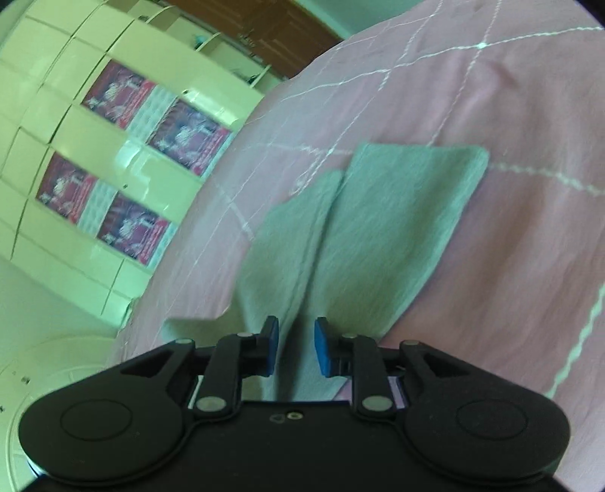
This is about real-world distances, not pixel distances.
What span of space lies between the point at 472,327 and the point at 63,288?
7.937 feet

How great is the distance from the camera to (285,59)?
82.03 inches

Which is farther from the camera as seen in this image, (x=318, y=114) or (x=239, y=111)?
(x=239, y=111)

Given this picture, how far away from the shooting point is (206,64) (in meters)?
1.553

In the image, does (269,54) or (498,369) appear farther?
(269,54)

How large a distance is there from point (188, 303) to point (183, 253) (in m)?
0.336

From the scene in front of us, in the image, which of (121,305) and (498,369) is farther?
(121,305)

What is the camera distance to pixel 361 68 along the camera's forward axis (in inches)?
13.85

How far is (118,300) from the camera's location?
1850 mm

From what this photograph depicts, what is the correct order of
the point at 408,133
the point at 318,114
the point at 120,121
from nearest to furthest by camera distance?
the point at 408,133 < the point at 318,114 < the point at 120,121

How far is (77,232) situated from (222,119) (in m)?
1.310

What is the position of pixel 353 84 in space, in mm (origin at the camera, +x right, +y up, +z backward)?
(79, 245, -344)

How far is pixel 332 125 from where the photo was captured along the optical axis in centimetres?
32.9

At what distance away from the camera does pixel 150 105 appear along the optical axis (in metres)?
1.520

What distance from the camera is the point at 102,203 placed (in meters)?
1.599

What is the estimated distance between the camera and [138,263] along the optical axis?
1.838m

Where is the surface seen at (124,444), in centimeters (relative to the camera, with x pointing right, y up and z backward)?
(-3.3, -3.6, -3.8)

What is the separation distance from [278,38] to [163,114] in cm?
130.7

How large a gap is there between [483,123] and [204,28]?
260.3 centimetres

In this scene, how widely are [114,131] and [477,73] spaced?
6.639 ft

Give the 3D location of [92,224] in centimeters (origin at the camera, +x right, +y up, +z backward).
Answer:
(-144.1, 23.0, -160.9)

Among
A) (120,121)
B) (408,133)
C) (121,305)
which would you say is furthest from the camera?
(121,305)

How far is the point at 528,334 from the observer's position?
81 millimetres
